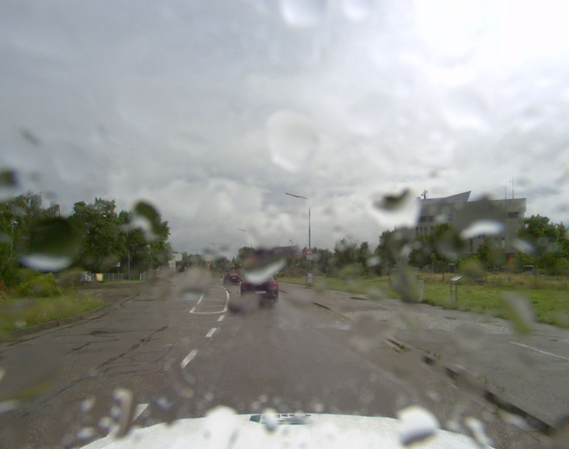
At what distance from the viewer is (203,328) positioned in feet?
32.1

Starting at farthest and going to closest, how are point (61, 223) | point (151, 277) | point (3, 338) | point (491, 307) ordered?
point (151, 277) > point (61, 223) > point (491, 307) > point (3, 338)

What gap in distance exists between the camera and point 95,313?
14.7 m

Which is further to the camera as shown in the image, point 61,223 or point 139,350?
point 61,223

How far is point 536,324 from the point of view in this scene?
8964 mm

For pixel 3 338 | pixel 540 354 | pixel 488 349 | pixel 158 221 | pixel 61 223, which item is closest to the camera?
pixel 540 354

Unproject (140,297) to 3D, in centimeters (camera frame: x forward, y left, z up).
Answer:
(2438, 964, -479)

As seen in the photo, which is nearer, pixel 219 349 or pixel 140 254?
pixel 219 349

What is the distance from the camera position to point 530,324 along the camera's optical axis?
931cm

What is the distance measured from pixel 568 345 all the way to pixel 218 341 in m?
6.62

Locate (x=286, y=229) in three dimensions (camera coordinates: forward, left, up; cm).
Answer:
(3614, -10, -60)

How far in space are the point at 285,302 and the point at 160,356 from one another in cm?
1043

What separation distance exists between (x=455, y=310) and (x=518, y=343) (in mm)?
6279

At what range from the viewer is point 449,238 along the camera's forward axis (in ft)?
129

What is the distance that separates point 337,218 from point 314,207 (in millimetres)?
2392

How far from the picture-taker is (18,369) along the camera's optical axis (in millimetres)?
5963

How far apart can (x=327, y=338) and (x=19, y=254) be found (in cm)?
2188

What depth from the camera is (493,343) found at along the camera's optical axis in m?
6.67

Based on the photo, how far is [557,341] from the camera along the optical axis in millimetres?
6878

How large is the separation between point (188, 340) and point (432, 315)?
745 cm

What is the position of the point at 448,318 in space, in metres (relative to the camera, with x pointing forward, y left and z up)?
(10.74, -4.74, -2.71)

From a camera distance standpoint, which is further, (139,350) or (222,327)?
(222,327)

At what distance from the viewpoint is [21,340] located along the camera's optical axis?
9.76m
